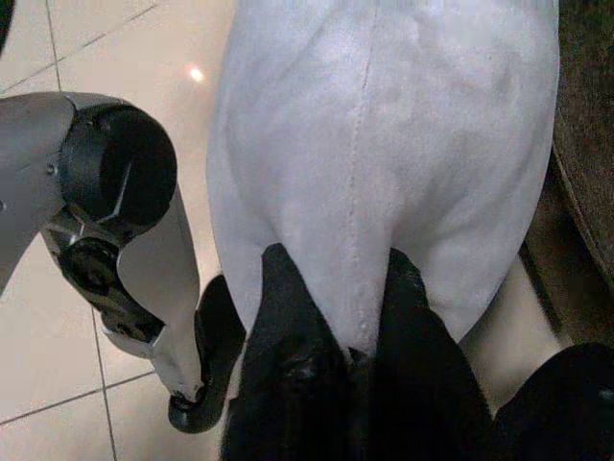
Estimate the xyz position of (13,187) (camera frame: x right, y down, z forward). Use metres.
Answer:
(-0.165, -0.023, 0.217)

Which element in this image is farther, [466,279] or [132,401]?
[132,401]

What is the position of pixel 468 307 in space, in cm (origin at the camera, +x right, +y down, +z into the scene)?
(5.2, 2.6, 12.6)

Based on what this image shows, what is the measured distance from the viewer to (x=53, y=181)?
0.24 metres

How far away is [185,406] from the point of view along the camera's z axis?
520mm

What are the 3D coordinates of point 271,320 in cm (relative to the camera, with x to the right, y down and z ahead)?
(-0.6, 1.5, 6.5)

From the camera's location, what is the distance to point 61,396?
2.113 feet

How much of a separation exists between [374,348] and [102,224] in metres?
0.24

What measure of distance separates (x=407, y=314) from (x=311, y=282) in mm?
17

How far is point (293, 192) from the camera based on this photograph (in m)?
0.08

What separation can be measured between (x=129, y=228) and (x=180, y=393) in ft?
0.99

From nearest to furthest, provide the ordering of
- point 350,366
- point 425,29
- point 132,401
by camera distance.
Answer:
point 350,366 → point 425,29 → point 132,401

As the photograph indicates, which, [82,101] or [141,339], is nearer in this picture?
[82,101]

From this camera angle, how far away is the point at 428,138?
0.09 meters

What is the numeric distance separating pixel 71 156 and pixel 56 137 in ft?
0.04

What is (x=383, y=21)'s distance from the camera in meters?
0.09

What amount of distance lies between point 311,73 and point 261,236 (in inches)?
1.96

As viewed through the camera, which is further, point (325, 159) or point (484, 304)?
point (484, 304)

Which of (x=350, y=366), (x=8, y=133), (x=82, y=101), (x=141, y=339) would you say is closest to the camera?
(x=350, y=366)

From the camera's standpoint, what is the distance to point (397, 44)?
0.09m

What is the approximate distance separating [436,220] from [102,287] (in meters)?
0.30

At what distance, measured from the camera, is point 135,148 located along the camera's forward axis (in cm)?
27.1

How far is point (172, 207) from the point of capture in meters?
0.32
